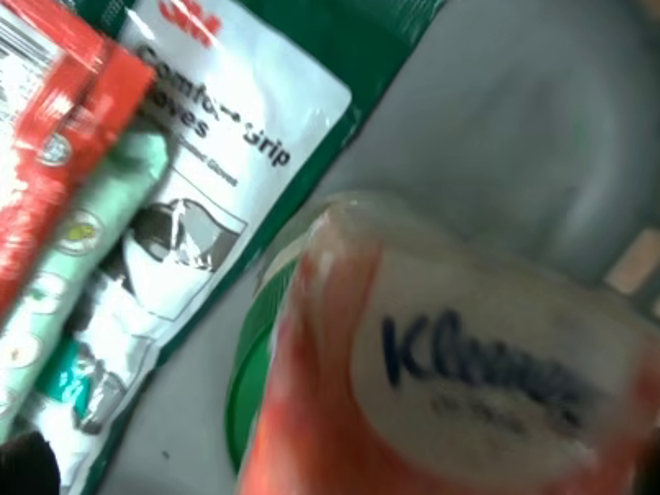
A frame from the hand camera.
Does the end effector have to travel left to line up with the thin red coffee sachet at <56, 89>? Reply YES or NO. YES
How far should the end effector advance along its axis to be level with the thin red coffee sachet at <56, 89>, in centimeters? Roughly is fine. Close to 5 cm.
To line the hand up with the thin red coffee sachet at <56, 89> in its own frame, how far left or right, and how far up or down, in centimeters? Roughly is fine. Shift 7 cm to the left and 6 cm up.
